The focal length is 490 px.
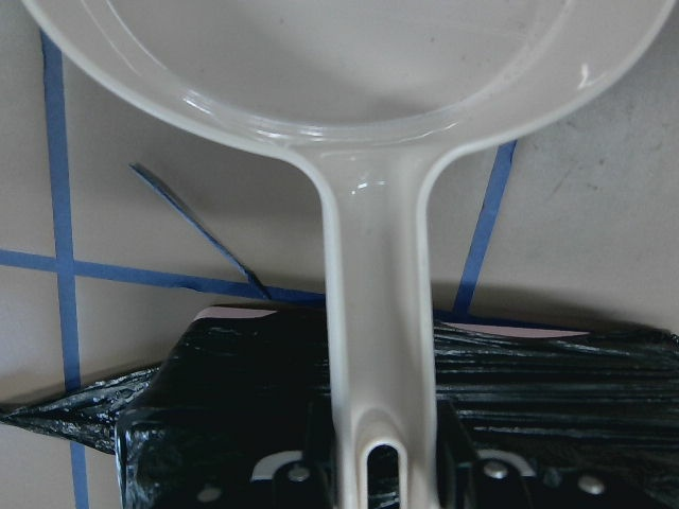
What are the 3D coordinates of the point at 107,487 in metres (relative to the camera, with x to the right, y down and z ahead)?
(-0.168, 0.165, 0.351)

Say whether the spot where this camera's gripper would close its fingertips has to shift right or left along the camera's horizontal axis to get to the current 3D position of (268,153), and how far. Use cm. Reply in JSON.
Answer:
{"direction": "left", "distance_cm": 3.5}

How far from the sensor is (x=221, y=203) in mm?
272

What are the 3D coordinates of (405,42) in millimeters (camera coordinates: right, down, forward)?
(25, -86, 197)

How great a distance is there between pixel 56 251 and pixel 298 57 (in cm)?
18.5

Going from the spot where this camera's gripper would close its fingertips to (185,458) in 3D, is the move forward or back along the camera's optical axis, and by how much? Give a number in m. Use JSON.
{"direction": "forward", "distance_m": 0.024}

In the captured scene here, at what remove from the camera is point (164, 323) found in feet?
0.99

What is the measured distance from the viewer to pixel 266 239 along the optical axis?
281mm

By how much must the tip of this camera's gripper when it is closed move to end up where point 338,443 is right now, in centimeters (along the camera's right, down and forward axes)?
(-1.3, -0.5, -2.2)

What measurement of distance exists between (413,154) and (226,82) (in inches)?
3.40

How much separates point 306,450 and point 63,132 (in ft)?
0.72

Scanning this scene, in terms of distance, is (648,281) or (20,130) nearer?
(20,130)

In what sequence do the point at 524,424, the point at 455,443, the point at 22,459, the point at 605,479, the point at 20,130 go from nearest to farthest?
the point at 605,479 → the point at 455,443 → the point at 524,424 → the point at 20,130 → the point at 22,459

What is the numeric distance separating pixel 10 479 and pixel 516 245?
0.38m

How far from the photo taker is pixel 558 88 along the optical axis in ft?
0.58

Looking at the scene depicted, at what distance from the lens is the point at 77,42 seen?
149mm

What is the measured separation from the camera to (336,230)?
0.470 feet

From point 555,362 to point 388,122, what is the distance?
0.530ft

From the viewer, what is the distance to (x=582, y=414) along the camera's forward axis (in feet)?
0.74

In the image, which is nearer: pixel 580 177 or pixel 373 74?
pixel 373 74

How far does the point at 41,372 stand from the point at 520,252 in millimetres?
306

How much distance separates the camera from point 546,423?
8.53 inches

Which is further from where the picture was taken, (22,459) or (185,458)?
(22,459)

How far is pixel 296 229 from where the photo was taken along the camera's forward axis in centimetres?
27.9

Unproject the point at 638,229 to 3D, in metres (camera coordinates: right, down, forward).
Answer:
(0.171, -0.016, 0.284)

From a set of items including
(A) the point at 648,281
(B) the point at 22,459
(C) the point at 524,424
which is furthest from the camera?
(B) the point at 22,459

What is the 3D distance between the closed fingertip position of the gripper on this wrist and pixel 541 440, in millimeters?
88
